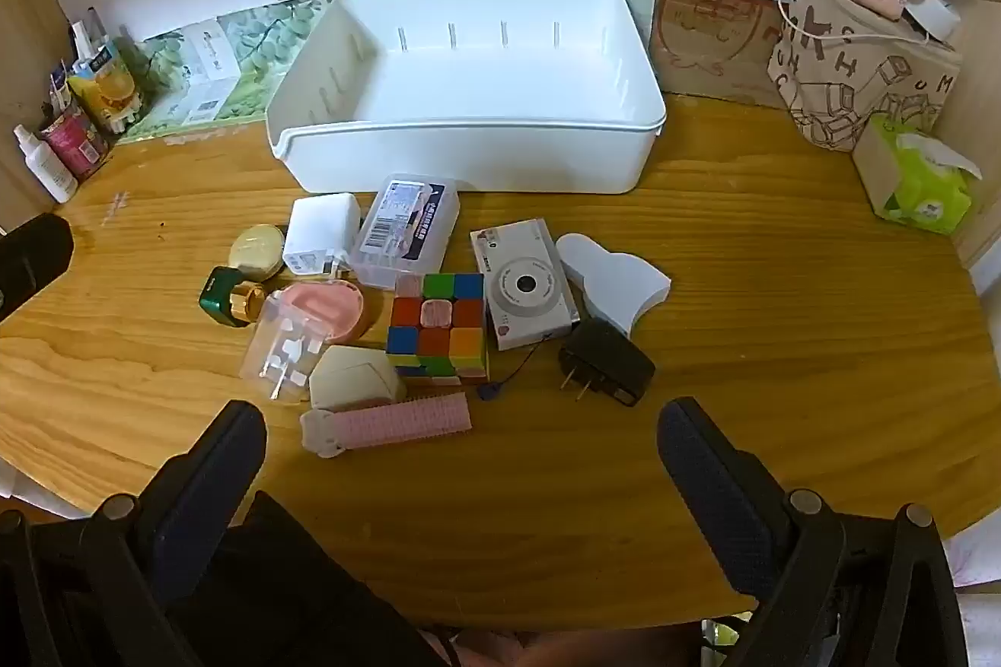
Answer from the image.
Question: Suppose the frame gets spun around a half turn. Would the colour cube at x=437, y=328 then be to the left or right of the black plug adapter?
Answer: Right.

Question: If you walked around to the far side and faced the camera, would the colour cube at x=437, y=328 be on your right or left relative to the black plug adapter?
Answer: Right.

